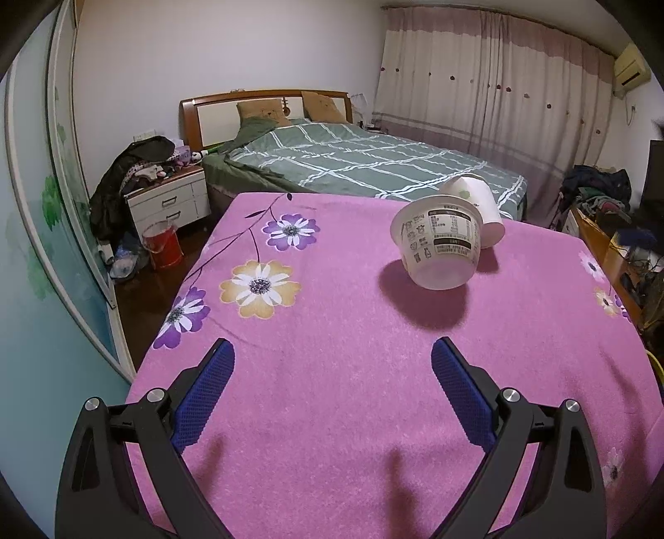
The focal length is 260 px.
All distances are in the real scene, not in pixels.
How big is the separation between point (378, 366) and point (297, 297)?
3.60 inches

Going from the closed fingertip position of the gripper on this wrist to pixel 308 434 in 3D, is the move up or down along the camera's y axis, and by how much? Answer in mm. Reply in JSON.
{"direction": "down", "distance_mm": 60}

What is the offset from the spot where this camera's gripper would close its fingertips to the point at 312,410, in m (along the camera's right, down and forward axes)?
(-0.010, 0.050, 0.010)

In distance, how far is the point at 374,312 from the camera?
20.8 cm

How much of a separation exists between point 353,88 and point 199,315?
330.2 centimetres

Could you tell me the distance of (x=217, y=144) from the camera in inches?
68.90

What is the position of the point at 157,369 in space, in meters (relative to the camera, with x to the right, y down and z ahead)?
(-0.129, 0.072, 0.150)

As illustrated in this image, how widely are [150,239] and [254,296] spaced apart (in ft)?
4.885

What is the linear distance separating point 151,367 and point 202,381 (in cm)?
12.2

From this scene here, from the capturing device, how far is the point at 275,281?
23.2cm

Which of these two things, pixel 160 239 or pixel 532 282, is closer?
pixel 532 282

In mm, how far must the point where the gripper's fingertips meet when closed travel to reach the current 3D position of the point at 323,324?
66

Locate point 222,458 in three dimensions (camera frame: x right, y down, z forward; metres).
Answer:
(-0.062, 0.107, 0.109)

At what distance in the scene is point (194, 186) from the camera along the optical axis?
59.53 inches

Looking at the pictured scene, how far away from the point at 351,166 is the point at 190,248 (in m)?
1.195

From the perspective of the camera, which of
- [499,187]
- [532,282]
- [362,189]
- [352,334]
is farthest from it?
[499,187]

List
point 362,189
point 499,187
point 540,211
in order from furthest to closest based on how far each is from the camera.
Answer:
1. point 540,211
2. point 499,187
3. point 362,189

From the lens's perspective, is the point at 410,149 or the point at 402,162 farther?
the point at 410,149

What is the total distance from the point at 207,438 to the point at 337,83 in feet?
10.425

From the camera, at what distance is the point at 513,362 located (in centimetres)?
16.2

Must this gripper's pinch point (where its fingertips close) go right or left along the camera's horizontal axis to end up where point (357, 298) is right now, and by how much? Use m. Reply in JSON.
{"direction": "right", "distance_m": 0.024}

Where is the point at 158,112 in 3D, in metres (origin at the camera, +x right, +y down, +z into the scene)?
(-1.305, -1.223, 1.325)

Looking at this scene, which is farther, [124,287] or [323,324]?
[124,287]

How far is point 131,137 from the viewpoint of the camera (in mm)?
1265

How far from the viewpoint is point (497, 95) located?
1820 mm

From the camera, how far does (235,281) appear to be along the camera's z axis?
229 mm

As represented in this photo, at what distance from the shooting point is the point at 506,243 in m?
0.295
